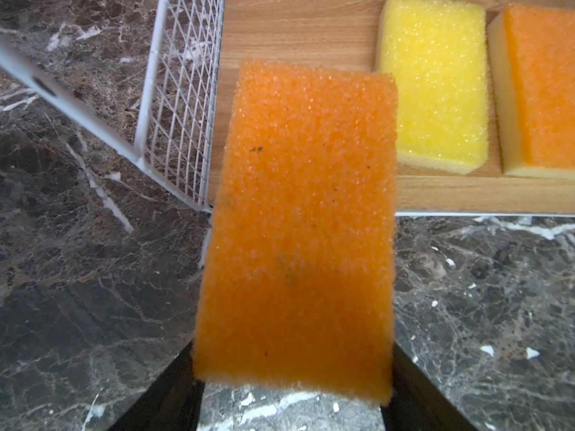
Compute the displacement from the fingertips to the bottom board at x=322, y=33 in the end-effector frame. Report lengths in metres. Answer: 0.030 m right; 0.117 m up; 0.166 m forward
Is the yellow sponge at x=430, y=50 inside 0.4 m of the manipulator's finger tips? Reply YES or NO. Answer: YES
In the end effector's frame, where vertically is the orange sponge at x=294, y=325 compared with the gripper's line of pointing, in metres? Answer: 0.021 m up
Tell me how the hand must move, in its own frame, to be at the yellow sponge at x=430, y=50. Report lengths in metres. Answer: 0.099 m right; 0.104 m up; 0.129 m forward
